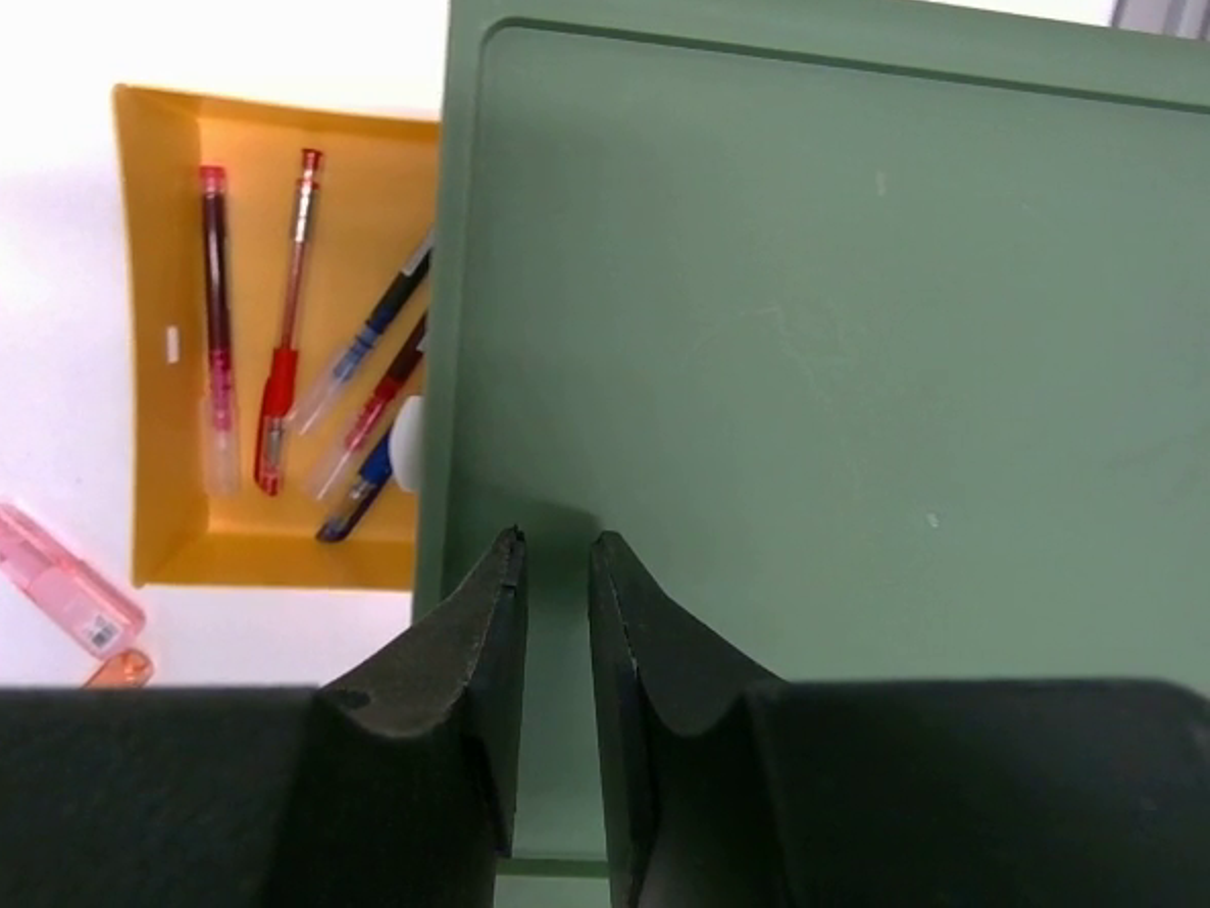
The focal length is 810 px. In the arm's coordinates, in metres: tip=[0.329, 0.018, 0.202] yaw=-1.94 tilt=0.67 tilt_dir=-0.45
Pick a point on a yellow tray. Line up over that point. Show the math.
Yellow tray: pixel (196, 539)
Where the gripper would land: (556, 541)
Gap right in the picture ≈ -0.147 m
Gap up in the picture ≈ -0.066 m
Picture right, in the arm's axes = (cos(yaw), sin(yaw)) = (cos(-1.94), sin(-1.94)) = (-0.361, -0.933)
Picture up, in the arm's axes = (-sin(yaw), cos(yaw)) = (0.933, -0.361)
Move = gap right × picture right + gap up × picture up = -0.147 × (-0.361, -0.933) + (-0.066) × (0.933, -0.361) = (-0.009, 0.161) m
Target = tip + move = (0.329, 0.018) + (-0.009, 0.161) = (0.320, 0.179) m
Distance to move = √((-0.009)² + 0.161²) = 0.161 m
Lined up already (within 0.02 m)? 0.161 ≥ 0.02, so no
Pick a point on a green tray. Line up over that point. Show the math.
Green tray: pixel (823, 280)
Where the gripper would land: (556, 541)
Gap right in the picture ≈ 0.048 m
Gap up in the picture ≈ 0.048 m
Picture right, in the arm's axes = (cos(yaw), sin(yaw)) = (cos(-1.94), sin(-1.94)) = (-0.361, -0.933)
Picture up, in the arm's axes = (-sin(yaw), cos(yaw)) = (0.933, -0.361)
Move = gap right × picture right + gap up × picture up = 0.048 × (-0.361, -0.933) + 0.048 × (0.933, -0.361) = (0.027, -0.062) m
Target = tip + move = (0.329, 0.018) + (0.027, -0.062) = (0.356, -0.044) m
Distance to move = √(0.027² + (-0.062)²) = 0.068 m
Lined up already (within 0.02 m)? 0.068 ≥ 0.02, so no
